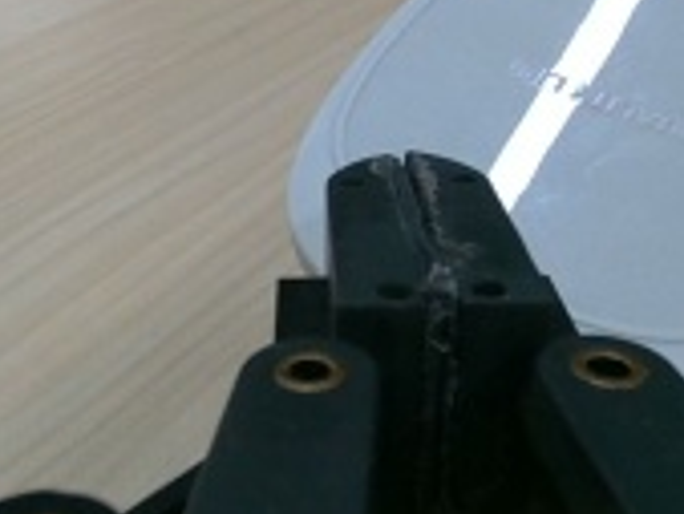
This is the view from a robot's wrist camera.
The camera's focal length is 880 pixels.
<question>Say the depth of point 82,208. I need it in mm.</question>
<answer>Point 82,208 sits about 289 millimeters away.</answer>
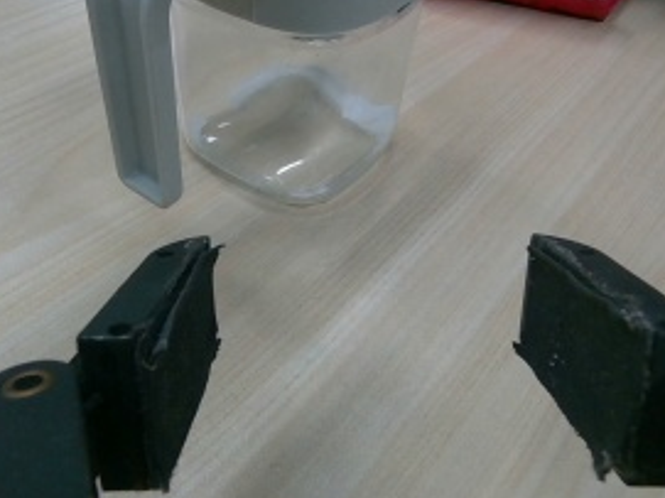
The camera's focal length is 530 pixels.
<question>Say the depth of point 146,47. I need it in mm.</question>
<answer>Point 146,47 sits about 120 millimeters away.</answer>
